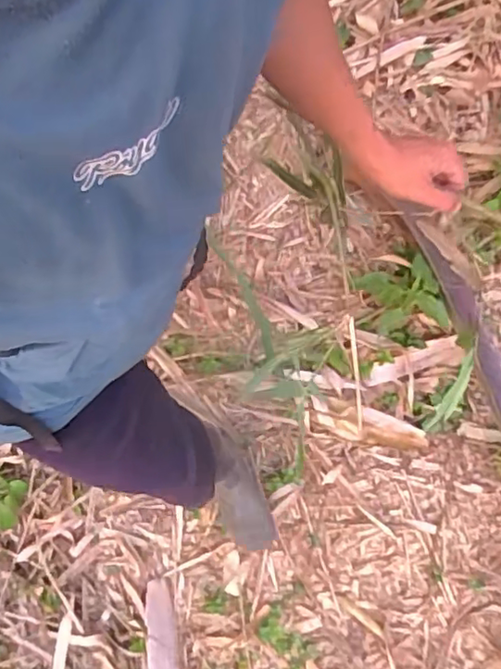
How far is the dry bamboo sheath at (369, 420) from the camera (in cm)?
138.9
